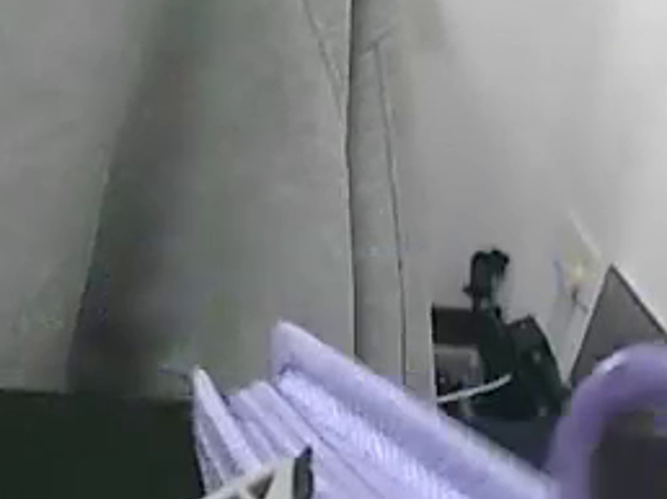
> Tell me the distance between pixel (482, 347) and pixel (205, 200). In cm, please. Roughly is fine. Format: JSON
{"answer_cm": 126}
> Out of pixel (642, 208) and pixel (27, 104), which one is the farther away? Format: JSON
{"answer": "pixel (642, 208)"}
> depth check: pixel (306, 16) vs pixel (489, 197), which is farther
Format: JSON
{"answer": "pixel (489, 197)"}
